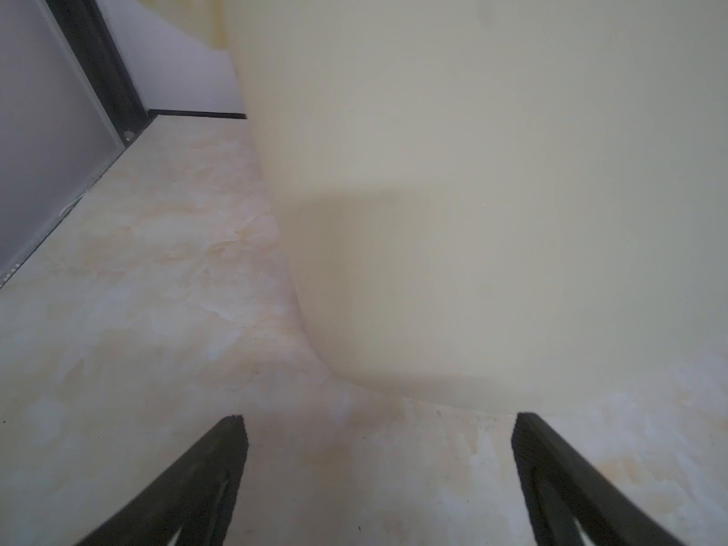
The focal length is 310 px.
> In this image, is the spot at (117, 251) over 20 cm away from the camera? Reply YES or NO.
YES
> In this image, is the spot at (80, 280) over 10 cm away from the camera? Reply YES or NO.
YES
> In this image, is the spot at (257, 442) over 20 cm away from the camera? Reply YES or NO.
NO
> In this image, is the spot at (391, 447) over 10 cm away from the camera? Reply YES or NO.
YES
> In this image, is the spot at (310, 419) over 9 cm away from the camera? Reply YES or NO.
YES
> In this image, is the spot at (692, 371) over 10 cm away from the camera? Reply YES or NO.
YES
